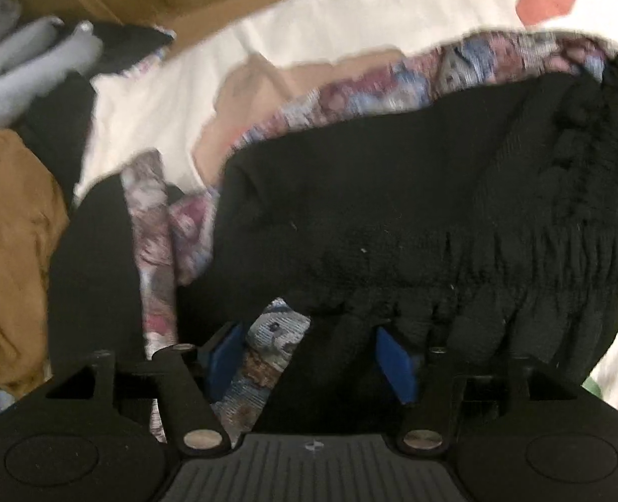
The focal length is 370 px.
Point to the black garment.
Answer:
[420,203]

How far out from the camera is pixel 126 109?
42.5 cm

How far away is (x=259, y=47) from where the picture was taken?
33.3 centimetres

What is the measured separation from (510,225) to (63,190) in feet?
1.624

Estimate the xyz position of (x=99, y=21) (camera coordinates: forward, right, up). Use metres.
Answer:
(0.501, -0.380, 0.408)

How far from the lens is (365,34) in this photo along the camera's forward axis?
27.1 cm

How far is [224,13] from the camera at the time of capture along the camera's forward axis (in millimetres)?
446

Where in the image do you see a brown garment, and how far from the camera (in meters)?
(3, 229), 0.406 meters

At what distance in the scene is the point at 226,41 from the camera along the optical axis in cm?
36.8

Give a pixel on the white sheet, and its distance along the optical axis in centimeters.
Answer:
(370, 18), 27.4 centimeters

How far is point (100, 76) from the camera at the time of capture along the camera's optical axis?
433 mm

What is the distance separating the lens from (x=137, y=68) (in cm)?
46.3

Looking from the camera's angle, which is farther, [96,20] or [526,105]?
[96,20]

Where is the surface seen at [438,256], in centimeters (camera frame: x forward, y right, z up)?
(14.0, 5.0, -0.2)

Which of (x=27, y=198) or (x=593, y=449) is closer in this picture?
(x=593, y=449)

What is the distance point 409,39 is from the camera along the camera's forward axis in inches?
9.77

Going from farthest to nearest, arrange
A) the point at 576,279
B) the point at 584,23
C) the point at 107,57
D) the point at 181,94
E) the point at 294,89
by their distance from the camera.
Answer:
1. the point at 107,57
2. the point at 181,94
3. the point at 294,89
4. the point at 584,23
5. the point at 576,279

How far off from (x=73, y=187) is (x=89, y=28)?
317mm

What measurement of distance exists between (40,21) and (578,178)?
0.823 metres

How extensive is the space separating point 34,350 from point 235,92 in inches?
14.78
